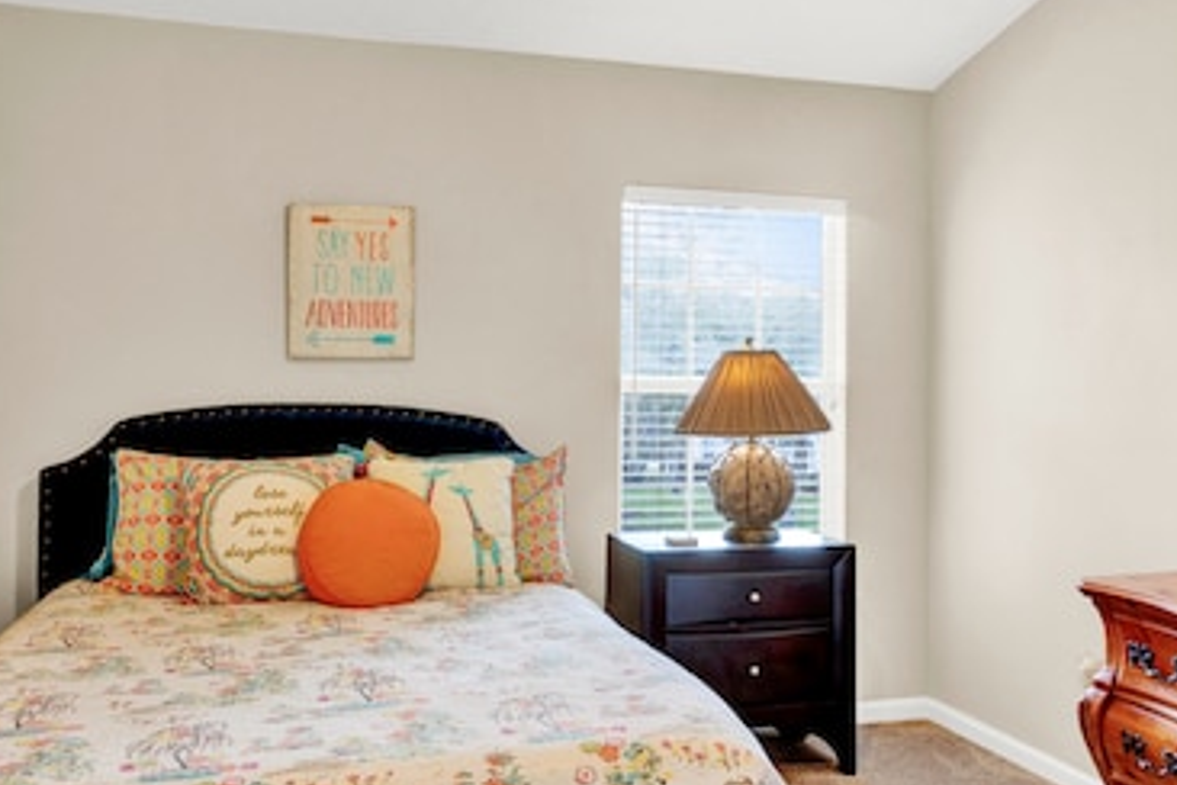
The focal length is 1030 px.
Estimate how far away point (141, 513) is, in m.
2.82
